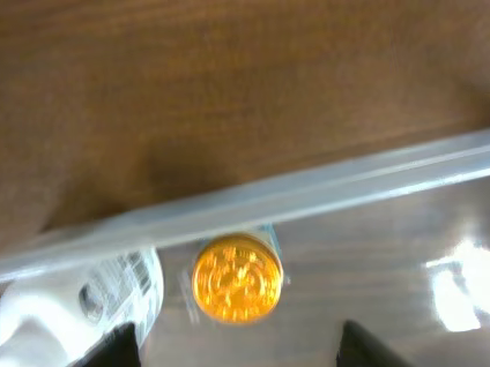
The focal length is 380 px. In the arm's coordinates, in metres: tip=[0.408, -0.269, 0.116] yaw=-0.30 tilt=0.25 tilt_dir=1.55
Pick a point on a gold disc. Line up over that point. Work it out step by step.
Gold disc: at (237, 270)
Spot straight below the gripper: (251, 252)
Gap right in the picture ≈ -0.006 m
Gap up in the picture ≈ -0.009 m
Picture right, in the arm's axes = (cos(yaw), sin(yaw)) = (cos(-0.30), sin(-0.30)) = (0.955, -0.296)
Picture up, in the arm's axes = (-sin(yaw), cos(yaw)) = (0.296, 0.955)
Move = gap right × picture right + gap up × picture up = -0.006 × (0.955, -0.296) + (-0.009) × (0.296, 0.955) = (-0.008, -0.007) m
Target = tip + move = (0.408, -0.269) + (-0.008, -0.007) = (0.400, -0.276) m
Length of the move = √((-0.008)² + (-0.007)²) = 0.011 m
Lined up before moving (within 0.02 m)? 0.011 < 0.02, so yes
